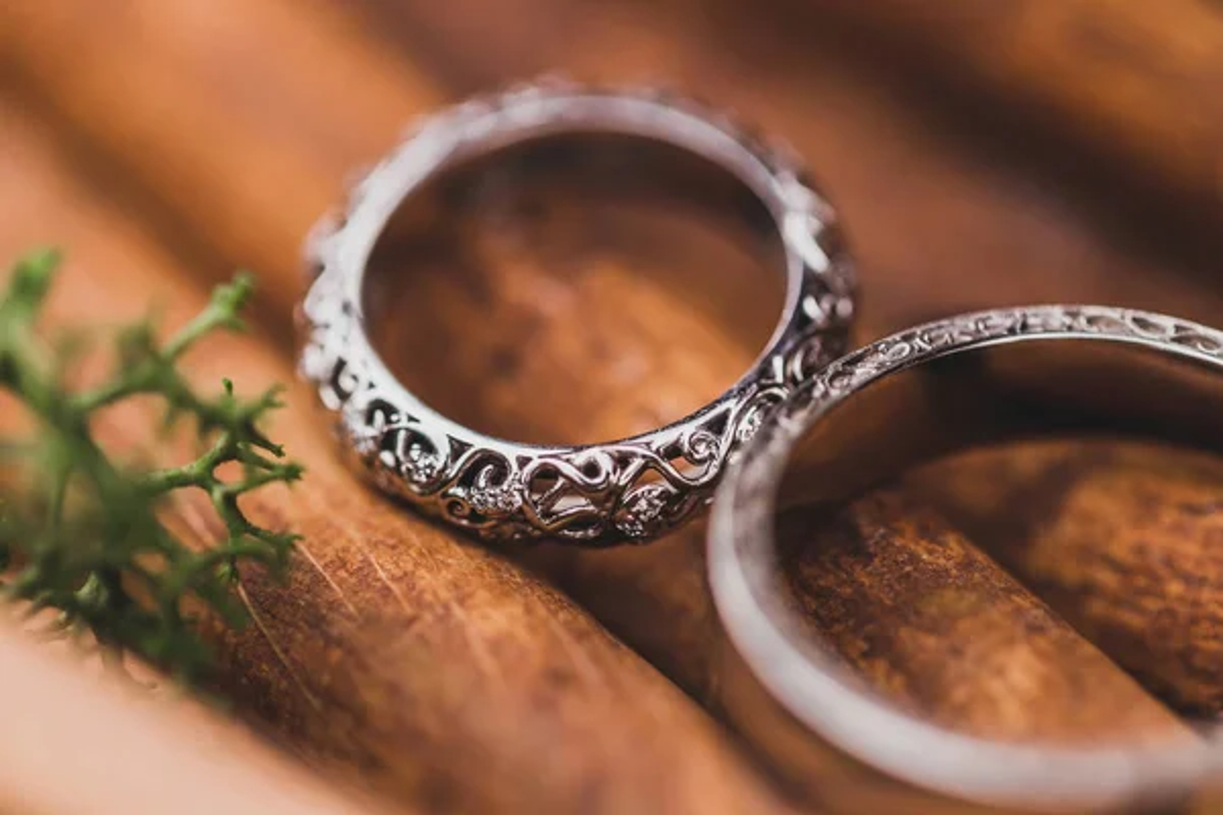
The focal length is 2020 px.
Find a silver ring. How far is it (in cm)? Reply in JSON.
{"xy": [594, 469], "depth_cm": 7.0}
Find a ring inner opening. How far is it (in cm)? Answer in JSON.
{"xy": [575, 288], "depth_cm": 8.4}
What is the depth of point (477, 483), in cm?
7.1
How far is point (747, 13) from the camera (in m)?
0.090
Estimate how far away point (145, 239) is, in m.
0.088
